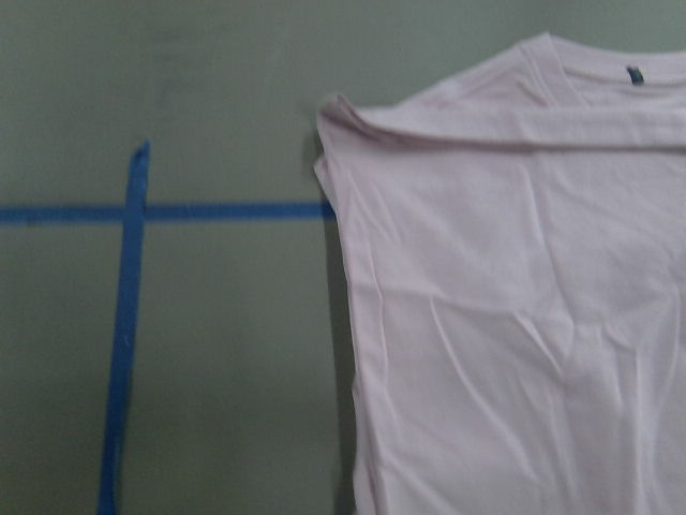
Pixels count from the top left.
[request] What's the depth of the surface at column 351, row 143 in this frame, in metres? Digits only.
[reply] 0.273
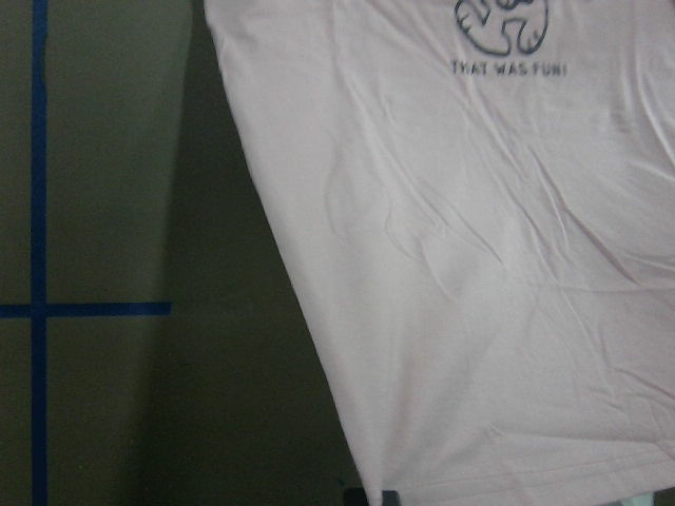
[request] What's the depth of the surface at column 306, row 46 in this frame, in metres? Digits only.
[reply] 0.306
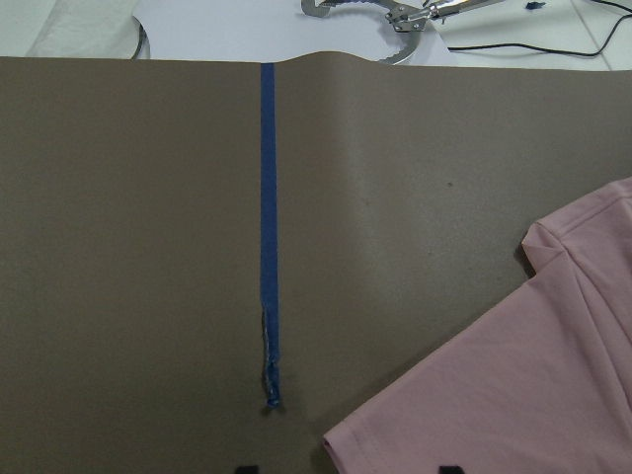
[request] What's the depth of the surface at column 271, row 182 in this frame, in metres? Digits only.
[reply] 0.296
